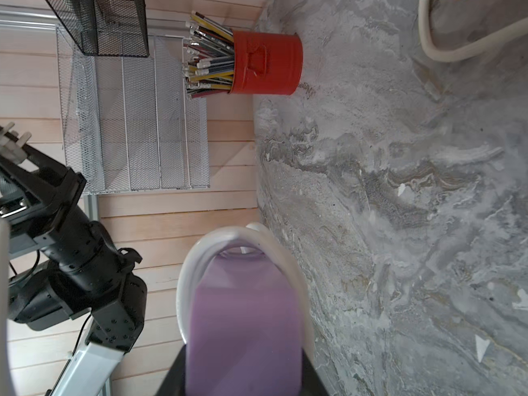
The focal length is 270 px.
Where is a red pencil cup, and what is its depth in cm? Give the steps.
Location: (268, 55)
Edges: (235, 62), (302, 66)
Size in pixels = sqrt((302 - 235)^2 + (66 - 62)^2) = 67 px
Real size: about 11.1 cm
Distance from the camera = focal length * real size / size in pixels = 270 * 11.1 / 67 = 44.7 cm
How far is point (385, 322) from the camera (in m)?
0.300
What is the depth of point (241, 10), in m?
0.631
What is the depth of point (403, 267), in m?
0.270
